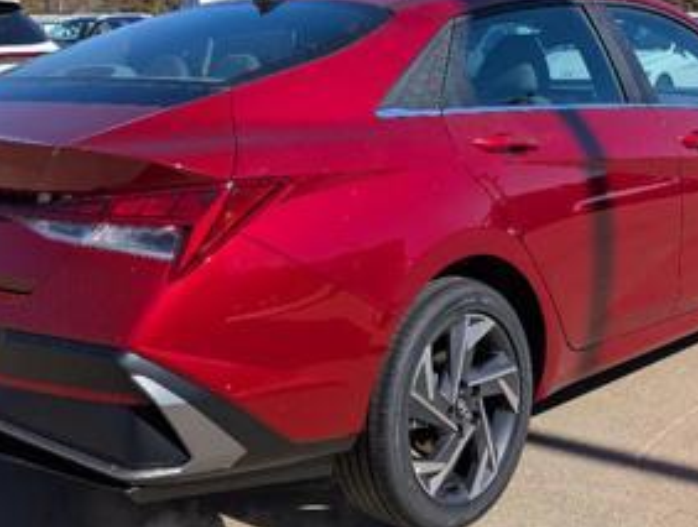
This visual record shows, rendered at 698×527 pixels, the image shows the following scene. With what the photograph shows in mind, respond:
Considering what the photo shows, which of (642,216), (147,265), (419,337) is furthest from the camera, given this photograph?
(642,216)

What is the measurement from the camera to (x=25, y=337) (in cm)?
267

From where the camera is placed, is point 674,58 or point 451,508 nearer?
point 451,508

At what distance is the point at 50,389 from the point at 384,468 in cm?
89

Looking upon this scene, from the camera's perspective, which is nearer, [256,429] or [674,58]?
[256,429]

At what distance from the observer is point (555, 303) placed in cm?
353

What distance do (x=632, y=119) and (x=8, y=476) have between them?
93.4 inches

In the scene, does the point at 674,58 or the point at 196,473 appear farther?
the point at 674,58

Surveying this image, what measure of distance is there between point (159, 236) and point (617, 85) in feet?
6.61

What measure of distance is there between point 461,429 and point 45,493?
1314 millimetres

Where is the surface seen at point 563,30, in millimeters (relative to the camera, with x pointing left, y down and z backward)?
(-735, -798, -3903)

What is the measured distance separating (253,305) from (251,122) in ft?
1.54

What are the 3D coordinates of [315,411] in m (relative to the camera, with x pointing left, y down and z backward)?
(0.08, 0.36, -2.85)

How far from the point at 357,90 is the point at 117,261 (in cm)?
87

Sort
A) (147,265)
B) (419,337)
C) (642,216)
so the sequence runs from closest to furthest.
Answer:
(147,265) < (419,337) < (642,216)

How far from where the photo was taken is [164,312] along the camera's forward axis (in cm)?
256

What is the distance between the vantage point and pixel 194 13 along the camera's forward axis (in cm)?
406

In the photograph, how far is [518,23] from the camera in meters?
3.71

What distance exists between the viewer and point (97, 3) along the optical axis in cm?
6807

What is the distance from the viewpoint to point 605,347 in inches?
151

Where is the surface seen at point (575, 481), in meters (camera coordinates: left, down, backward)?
(-0.70, 0.67, -3.69)

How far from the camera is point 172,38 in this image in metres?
3.72

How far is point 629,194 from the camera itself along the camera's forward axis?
3.81 metres
